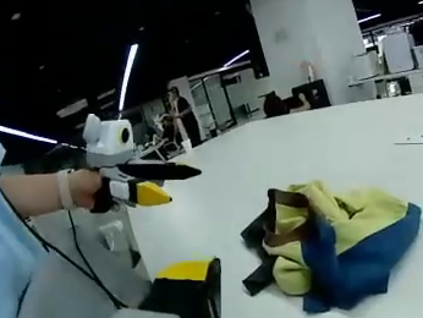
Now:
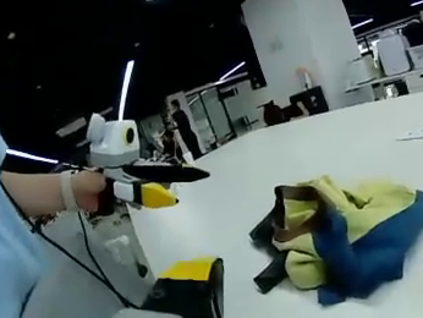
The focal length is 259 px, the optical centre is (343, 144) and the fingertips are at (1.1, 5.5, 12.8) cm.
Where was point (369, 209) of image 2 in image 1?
[359, 220]
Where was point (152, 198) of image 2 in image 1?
[146, 197]
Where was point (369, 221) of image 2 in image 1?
[358, 233]
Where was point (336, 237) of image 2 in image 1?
[324, 247]
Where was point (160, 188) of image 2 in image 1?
[154, 187]
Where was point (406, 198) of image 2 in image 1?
[397, 211]
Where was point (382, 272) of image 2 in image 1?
[367, 285]
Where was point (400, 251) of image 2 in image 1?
[386, 266]
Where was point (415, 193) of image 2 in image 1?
[406, 206]
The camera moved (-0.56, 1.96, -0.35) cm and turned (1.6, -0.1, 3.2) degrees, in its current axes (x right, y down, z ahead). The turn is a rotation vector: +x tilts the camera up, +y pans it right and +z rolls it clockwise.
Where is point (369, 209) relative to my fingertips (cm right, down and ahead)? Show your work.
In image 1: (359, 220)
Lens distortion: small
Corrected for the turn = (359, 220) rotated by (-1.6, 0.1, -3.2) degrees = (364, 227)
Shift in y = 227 - 209 = 18 px
Pixels from centre = 227 - 144 = 83 px
Depth = (focal length * move down - pixels from centre * move ahead) / shift = (259 * 1.96 - 83 * (-0.35)) / 18 = (507.64 - (-29.05)) / 18 = 536.69 / 18 = 29.8 cm
Right of the camera ≈ 3.1 cm
Down from the camera ≈ 7.7 cm
From the fingertips = (right, down, depth) - fingertips = (3.1, 7.7, 29.8) - (1.1, 5.5, 12.8) = (2.0, 2.2, 17.0) cm
Between the fingers? no
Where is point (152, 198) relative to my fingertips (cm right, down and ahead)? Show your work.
In image 1: (146, 197)
Lens distortion: too large to triangulate
Estimated depth ≈ 24.1 cm
Right of the camera ≈ -22.7 cm
Down from the camera ≈ 6.4 cm
From the fingertips = (right, down, depth) - fingertips = (-22.7, 6.4, 24.1) - (1.1, 5.5, 12.8) = (-23.8, 0.9, 11.3) cm
Between the fingers? no
